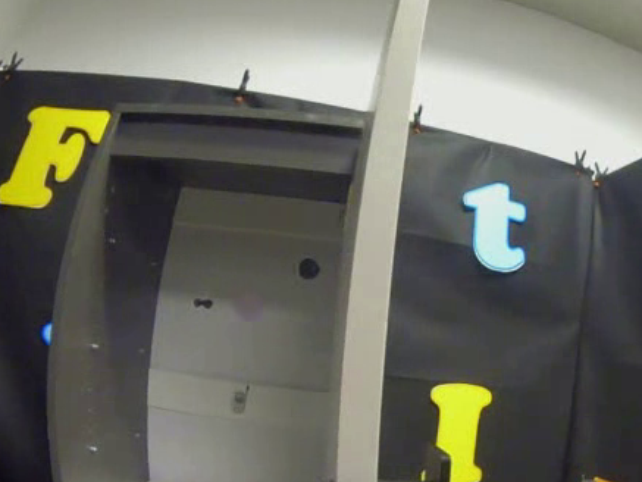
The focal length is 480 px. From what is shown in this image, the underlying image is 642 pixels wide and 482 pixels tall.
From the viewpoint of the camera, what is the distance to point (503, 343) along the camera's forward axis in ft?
3.258

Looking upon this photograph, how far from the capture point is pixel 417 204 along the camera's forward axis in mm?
1094

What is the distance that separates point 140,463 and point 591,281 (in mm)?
1111

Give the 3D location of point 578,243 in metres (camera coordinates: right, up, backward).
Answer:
(0.658, 0.001, -1.086)

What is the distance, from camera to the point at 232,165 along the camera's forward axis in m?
0.590

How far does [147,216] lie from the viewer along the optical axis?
72.0cm

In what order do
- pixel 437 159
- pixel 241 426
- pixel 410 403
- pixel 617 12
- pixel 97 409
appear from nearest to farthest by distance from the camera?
1. pixel 97 409
2. pixel 241 426
3. pixel 410 403
4. pixel 437 159
5. pixel 617 12

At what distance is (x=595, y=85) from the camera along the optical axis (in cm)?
136.8

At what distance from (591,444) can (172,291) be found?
956 mm

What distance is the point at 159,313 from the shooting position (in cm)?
78.0

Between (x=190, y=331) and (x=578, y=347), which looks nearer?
(x=190, y=331)

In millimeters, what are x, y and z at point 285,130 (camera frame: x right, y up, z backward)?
(-50, 158, -587)

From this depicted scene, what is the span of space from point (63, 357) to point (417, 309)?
74.6cm

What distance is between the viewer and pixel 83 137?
955 millimetres

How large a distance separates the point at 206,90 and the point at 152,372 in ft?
2.348

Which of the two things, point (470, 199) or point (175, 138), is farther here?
point (470, 199)

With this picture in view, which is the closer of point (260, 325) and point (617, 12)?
point (260, 325)

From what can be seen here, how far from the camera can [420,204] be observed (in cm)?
109.5

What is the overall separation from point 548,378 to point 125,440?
91.5 centimetres

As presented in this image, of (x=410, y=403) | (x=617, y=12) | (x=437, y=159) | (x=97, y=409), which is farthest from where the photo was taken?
(x=617, y=12)

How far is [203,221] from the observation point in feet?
2.739

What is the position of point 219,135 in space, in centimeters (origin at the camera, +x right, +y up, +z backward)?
(-13.6, 15.1, -58.8)

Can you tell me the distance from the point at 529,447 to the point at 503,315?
0.369 meters
